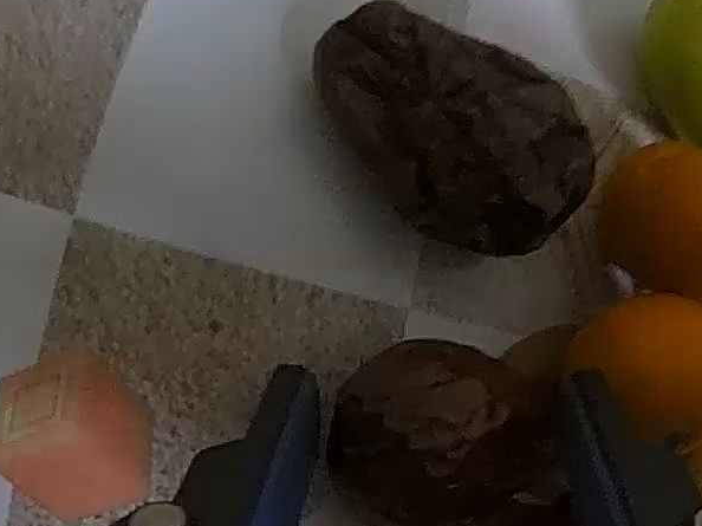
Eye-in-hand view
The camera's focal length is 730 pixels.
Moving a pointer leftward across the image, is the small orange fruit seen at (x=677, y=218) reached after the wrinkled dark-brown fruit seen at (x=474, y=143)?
No

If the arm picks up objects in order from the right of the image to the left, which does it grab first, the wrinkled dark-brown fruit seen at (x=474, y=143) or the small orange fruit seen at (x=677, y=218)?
The small orange fruit

